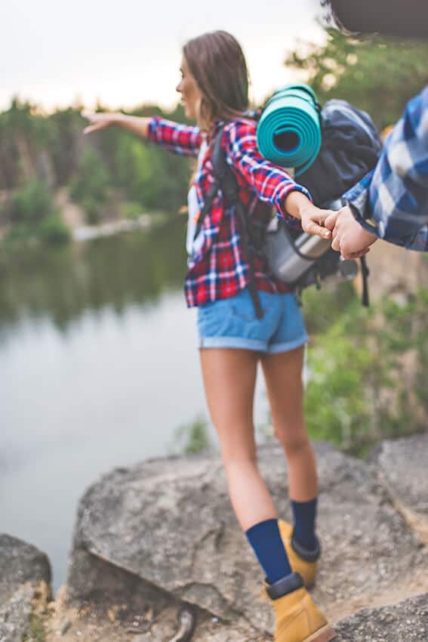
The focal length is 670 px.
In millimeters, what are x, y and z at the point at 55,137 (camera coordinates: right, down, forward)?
(-7845, -9059, 33281)

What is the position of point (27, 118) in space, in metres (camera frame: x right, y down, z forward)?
(-8.64, -9.39, 31.16)

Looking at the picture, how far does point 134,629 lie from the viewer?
2.14m

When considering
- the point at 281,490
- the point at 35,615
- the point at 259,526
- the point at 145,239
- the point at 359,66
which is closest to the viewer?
the point at 259,526

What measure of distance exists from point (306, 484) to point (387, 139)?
1250 millimetres

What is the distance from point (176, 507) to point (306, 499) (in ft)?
2.07

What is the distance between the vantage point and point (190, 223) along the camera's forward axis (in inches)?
74.6

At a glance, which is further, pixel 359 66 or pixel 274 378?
pixel 359 66

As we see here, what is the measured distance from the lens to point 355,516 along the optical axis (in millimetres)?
2551

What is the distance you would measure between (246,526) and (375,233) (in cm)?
94

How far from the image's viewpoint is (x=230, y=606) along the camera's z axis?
7.12ft

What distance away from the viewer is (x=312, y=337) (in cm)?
824

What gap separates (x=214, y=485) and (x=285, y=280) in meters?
1.15

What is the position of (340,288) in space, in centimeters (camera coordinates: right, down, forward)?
(174, -45, 929)

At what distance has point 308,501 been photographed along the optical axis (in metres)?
2.11

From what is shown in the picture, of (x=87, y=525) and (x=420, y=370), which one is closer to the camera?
(x=87, y=525)

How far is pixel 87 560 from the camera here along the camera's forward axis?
90.6 inches

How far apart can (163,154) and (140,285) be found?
25.0m

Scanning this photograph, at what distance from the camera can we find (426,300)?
414cm

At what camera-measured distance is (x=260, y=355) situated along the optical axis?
1902 mm

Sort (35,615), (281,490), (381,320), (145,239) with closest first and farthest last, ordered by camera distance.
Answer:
(35,615) → (281,490) → (381,320) → (145,239)

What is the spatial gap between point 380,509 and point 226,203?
1423 millimetres

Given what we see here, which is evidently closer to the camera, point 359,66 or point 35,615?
point 35,615
